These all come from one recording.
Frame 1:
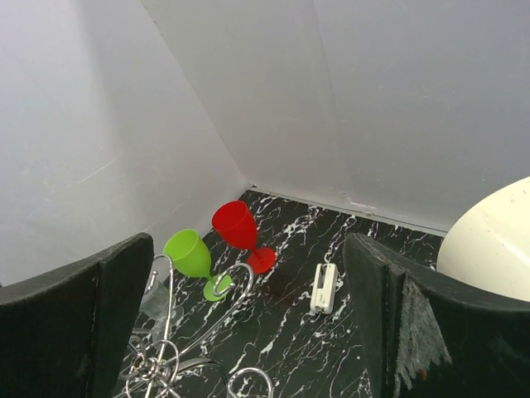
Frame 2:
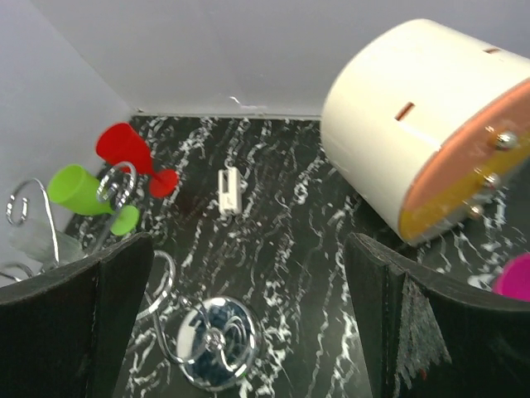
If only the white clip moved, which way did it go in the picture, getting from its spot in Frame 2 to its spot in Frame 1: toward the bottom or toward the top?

toward the bottom

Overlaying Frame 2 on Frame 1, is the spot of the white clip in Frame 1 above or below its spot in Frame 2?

below

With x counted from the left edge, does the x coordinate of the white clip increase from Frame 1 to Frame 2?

no

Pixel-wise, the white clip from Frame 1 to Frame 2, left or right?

left

